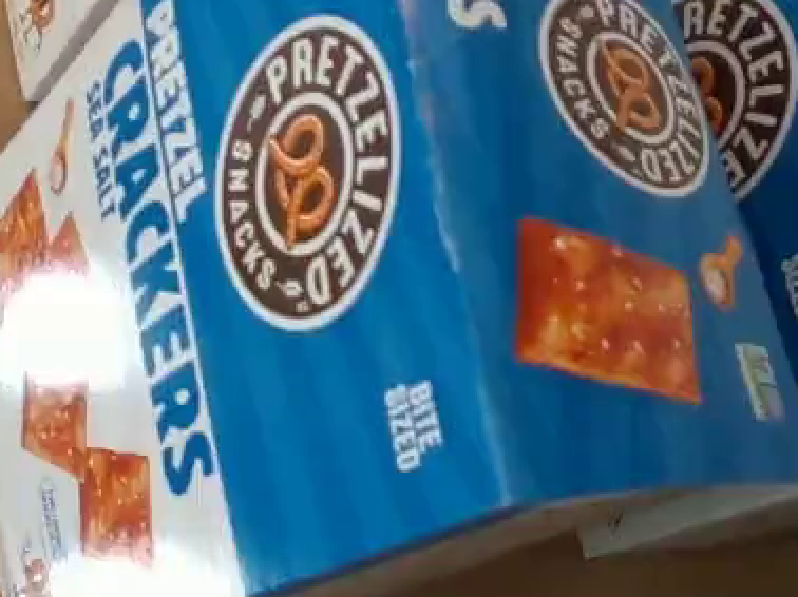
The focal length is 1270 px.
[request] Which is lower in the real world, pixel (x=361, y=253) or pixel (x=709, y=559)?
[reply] pixel (x=709, y=559)
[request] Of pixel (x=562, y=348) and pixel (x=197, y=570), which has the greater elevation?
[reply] pixel (x=562, y=348)
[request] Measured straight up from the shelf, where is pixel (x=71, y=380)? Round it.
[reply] approximately 3 inches
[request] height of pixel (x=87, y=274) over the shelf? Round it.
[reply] approximately 4 inches
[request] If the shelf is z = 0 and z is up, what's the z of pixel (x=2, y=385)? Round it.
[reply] approximately 1 inch
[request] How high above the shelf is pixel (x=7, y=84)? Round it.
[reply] approximately 0 inches
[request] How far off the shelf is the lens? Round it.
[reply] approximately 14 inches
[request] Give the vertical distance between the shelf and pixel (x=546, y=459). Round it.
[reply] approximately 8 inches
